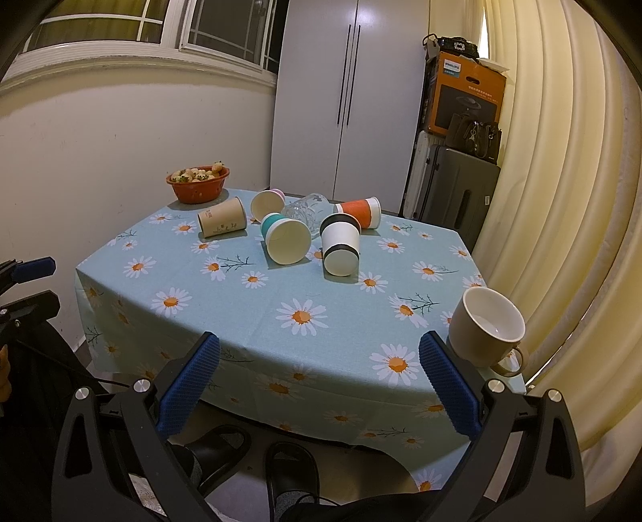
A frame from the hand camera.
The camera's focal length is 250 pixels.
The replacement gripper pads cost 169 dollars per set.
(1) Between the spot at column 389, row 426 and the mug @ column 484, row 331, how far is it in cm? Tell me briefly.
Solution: roughly 18.4cm
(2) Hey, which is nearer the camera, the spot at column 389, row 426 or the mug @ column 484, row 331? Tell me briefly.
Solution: Should be the mug @ column 484, row 331.
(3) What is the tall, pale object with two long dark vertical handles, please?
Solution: It is a cabinet or wardrobe with two doors.
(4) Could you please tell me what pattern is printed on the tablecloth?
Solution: It has a pattern of white daisies with orange centres on a light blue background.
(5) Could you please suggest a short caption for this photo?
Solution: Cups on a flowery tablecloth
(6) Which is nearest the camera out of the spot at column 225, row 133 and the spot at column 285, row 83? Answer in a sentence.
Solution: It looks like the spot at column 225, row 133 is nearer.
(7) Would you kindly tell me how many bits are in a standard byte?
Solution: Eight bits
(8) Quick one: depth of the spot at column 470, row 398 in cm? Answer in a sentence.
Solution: Its depth is about 6.0cm.
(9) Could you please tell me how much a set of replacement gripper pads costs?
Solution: 169 dollars
